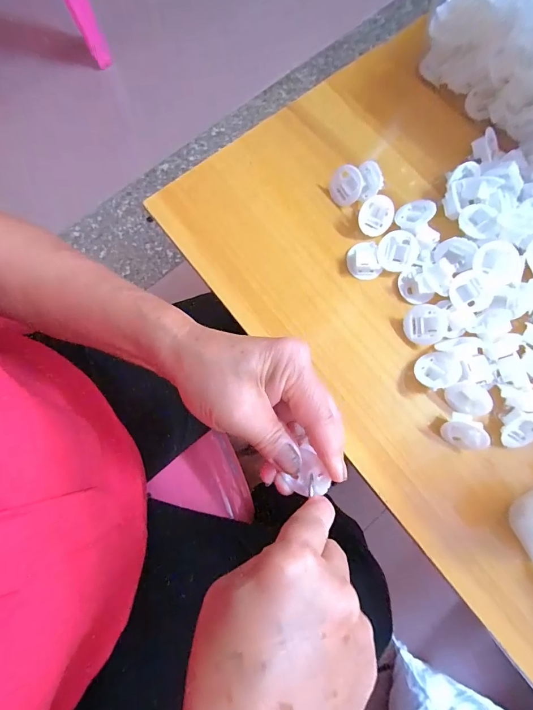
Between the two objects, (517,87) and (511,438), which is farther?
(517,87)

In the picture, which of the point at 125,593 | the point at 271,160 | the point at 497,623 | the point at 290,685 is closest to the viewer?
the point at 290,685

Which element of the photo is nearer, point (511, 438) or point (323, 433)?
point (323, 433)

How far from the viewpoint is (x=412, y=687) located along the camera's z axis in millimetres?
644

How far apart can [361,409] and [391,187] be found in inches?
8.20

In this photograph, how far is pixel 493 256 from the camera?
0.297 metres

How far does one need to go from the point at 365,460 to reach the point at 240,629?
175mm

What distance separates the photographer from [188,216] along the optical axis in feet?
1.103

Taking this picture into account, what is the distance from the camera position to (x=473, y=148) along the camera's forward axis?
13.33 inches

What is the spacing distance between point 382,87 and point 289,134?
4.27 inches

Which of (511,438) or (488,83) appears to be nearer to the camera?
(511,438)

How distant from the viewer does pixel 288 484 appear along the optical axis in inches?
9.23

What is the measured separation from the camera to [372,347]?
1.036 ft

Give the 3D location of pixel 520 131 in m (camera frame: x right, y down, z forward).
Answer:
(0.229, -0.202, 0.332)

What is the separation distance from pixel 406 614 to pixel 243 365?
799 mm

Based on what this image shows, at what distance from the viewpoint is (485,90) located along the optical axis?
34.6 centimetres

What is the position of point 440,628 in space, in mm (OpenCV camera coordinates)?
(342, 537, 724)

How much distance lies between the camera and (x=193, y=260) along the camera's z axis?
0.328m

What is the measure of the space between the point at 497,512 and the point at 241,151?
38.7 centimetres

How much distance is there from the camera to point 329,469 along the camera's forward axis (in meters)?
0.211

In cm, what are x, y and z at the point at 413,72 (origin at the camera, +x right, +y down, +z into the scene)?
(14.6, -28.1, 36.6)

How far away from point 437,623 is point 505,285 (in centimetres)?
74.3

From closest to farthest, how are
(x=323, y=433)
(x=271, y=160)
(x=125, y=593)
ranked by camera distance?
1. (x=323, y=433)
2. (x=125, y=593)
3. (x=271, y=160)
